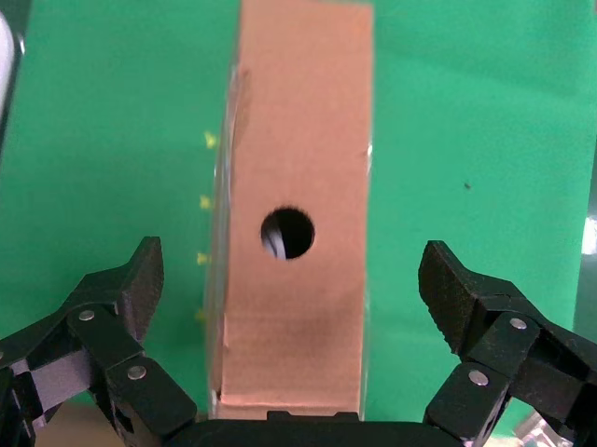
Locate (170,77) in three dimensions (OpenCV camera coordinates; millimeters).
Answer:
(-118, -133, 364)

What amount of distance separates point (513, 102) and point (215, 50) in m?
0.304

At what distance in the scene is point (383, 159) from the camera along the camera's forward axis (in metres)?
0.403

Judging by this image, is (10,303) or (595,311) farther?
(595,311)

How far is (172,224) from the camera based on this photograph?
0.358 m

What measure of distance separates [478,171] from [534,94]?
10.5 centimetres

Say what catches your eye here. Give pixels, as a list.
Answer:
- cardboard box (294, 206)

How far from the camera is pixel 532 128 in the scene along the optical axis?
0.433m

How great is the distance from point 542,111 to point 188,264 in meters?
0.388

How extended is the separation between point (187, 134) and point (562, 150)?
0.381 metres

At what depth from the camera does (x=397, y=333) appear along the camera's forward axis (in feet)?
1.296

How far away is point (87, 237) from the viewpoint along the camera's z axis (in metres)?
0.345

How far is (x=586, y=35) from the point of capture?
45.2 centimetres

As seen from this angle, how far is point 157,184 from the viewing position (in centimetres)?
35.8

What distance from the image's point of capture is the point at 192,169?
0.364 metres

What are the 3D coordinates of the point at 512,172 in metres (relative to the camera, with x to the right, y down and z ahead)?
(0.215, -0.051, 0.426)
